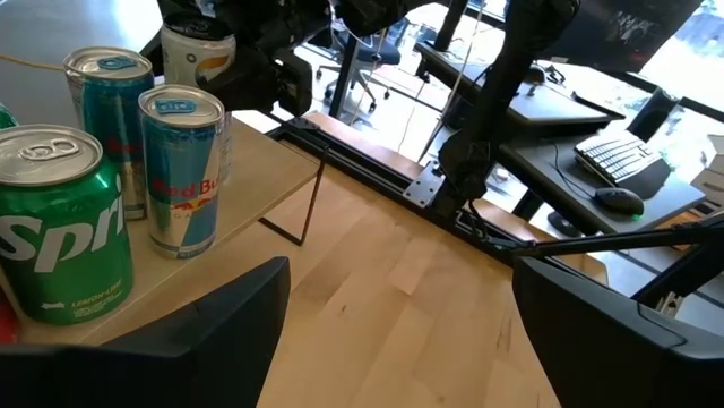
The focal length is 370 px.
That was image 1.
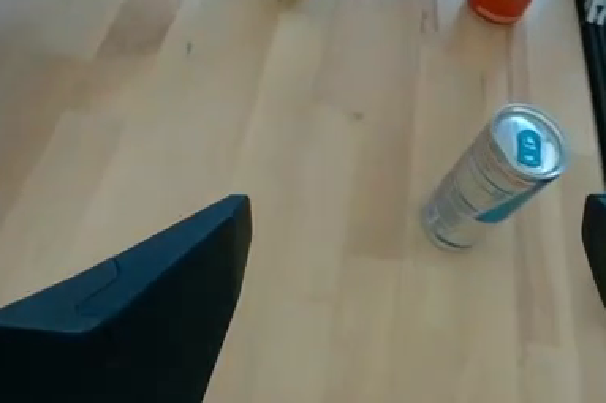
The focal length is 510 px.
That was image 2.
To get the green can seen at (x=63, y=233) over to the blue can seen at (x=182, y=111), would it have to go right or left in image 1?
Right
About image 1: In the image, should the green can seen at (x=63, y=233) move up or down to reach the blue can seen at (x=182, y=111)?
Up
